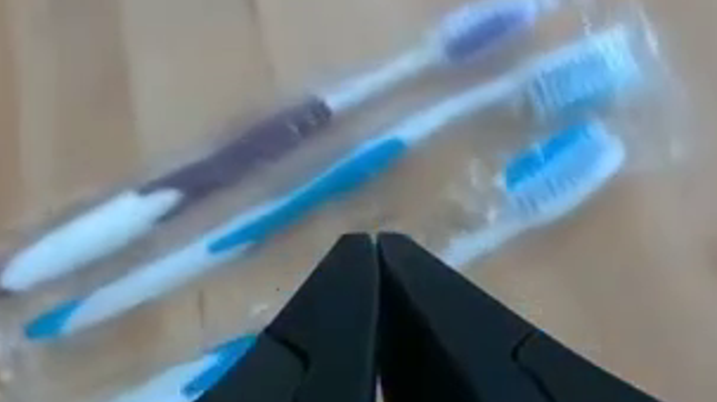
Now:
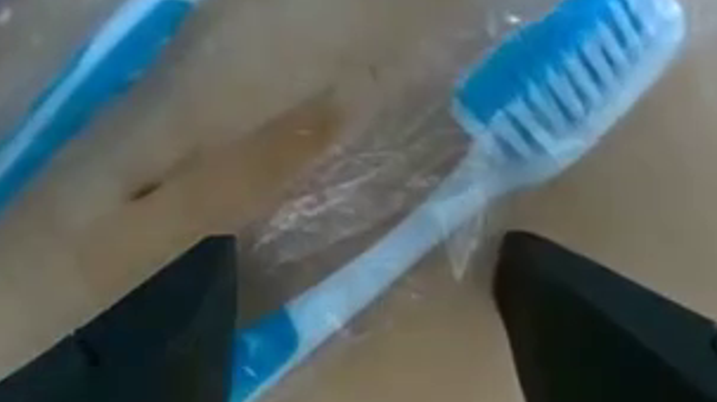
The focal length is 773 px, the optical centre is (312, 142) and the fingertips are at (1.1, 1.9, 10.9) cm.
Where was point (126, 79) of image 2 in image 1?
[365, 171]
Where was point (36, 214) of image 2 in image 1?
[303, 227]
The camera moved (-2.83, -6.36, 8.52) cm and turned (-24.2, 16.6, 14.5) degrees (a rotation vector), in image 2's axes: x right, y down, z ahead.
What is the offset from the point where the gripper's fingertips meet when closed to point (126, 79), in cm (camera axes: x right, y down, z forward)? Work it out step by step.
In image 1: (365, 171)
Lens distortion: small
Without the rotation = (365, 171) rotated by (24.2, -16.6, -14.5) degrees = (93, -159)
Disparity in y = -159 - 79 = -238 px
Pixels from centre = -159 - 142 = -301 px
Depth = (focal length * move down - pixels from centre * move ahead) / disparity = (773 * (-6.36) - (-301) * 8.52) / (-238) = (-4916.28 - (-2564.52)) / (-238) = -2351.76 / (-238) = 9.9 cm
Right of the camera = (x - centre x) * depth / focal length = (126 - 312) * 9.9 / 773 = -2.4 cm
Down from the camera = (y - centre y) * depth / focal length = (79 - 142) * 9.9 / 773 = -0.8 cm
From the fingertips = (right, down, depth) - fingertips = (-2.4, -0.8, 9.9) - (1.1, 1.9, 10.9) = (-3.5, -2.7, -1.0) cm
Between the fingers? no
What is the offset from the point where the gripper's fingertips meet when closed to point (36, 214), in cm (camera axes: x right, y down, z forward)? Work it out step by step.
In image 1: (303, 227)
Lens distortion: small
Without the rotation = (303, 227) rotated by (24.2, -16.6, -14.5) degrees = (45, -80)
Disparity in y = -80 - 214 = -294 px
Pixels from centre = -80 - 142 = -222 px
Depth = (focal length * move down - pixels from centre * move ahead) / disparity = (773 * (-6.36) - (-222) * 8.52) / (-294) = (-4916.28 - (-1891.44)) / (-294) = -3024.84 / (-294) = 10.3 cm
Right of the camera = (x - centre x) * depth / focal length = (36 - 312) * 10.3 / 773 = -3.7 cm
Down from the camera = (y - centre y) * depth / focal length = (214 - 142) * 10.3 / 773 = 1.0 cm
From the fingertips = (right, down, depth) - fingertips = (-3.7, 1.0, 10.3) - (1.1, 1.9, 10.9) = (-4.8, -0.9, -0.6) cm
Between the fingers? maybe
